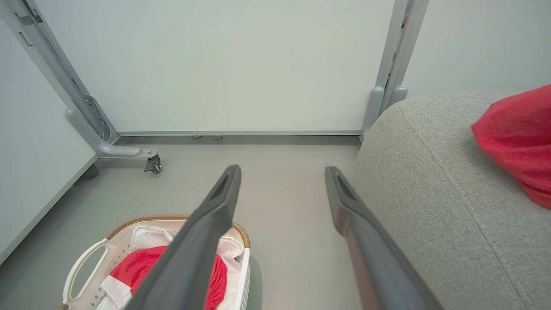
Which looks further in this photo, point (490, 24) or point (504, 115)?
point (490, 24)

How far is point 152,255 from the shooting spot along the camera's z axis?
42.5cm

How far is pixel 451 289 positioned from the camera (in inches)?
7.70

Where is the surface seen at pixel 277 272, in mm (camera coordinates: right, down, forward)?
(6, 271, 480)

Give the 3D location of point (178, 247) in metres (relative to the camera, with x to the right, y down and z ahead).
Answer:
(-0.030, 0.030, 0.066)

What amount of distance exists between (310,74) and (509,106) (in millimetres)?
474

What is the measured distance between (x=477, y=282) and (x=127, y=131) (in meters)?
1.01

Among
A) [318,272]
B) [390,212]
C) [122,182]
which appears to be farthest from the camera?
[122,182]

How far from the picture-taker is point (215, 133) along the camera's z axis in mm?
789

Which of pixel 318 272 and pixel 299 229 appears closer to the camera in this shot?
pixel 318 272

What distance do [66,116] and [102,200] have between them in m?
0.28

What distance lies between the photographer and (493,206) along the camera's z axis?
0.20 metres

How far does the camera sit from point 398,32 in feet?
1.75

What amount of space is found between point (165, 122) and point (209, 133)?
0.536ft

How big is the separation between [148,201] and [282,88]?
549 mm

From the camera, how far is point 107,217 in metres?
0.62

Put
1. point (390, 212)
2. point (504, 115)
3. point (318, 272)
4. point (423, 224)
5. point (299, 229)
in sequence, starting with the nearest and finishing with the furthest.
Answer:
point (504, 115), point (423, 224), point (390, 212), point (318, 272), point (299, 229)

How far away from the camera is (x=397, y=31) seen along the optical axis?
533mm

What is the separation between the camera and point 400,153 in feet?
1.04

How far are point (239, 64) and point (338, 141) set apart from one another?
1.497 feet

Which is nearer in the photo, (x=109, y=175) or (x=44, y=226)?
(x=44, y=226)

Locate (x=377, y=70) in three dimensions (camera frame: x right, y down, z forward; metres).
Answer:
(0.291, -0.237, 0.597)

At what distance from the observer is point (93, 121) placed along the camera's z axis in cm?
74.0
